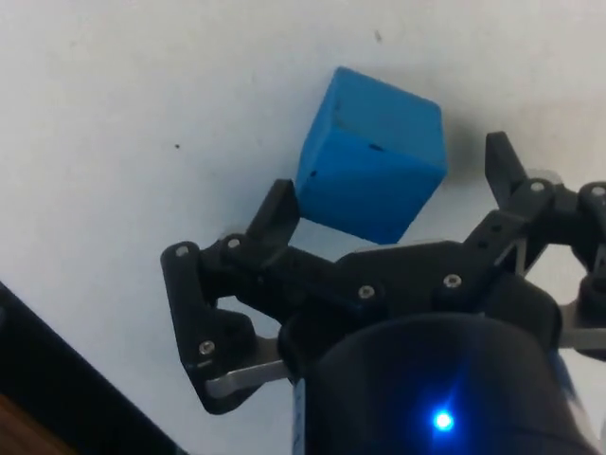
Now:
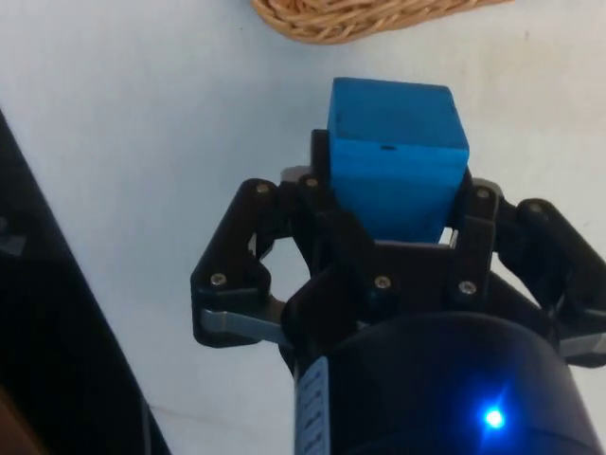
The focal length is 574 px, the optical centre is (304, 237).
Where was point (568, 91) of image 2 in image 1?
out of view
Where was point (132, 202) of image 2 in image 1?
[32, 220]
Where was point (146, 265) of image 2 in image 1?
[87, 291]
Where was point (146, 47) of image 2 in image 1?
out of view
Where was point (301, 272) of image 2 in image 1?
hidden
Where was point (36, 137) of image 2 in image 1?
out of view
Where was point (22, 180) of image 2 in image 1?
out of view
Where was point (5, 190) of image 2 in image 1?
out of view
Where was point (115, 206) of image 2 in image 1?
[18, 227]
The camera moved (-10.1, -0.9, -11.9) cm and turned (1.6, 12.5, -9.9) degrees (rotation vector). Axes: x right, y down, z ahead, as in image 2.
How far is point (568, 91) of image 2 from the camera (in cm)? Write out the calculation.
Match in image 1: out of view, so can't triangulate
Depth ≈ 33.9 cm
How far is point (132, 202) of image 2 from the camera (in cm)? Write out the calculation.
Match in image 1: (32, 220)
Lens distortion: small
With the camera's turn undone = (32, 220) rotated by (-1.6, -12.5, 9.9) degrees = (-134, 170)
Parallax in x = -134 - 132 = -266 px
Pixels from centre = -134 - 304 = -438 px
Depth = (focal length * move right - pixels from centre * move ahead) / parallax = (574 * (-10.1) - (-438) * (-11.9)) / (-266) = (-5797.4 - 5212.2) / (-266) = -11009.6 / (-266) = 41.4 cm
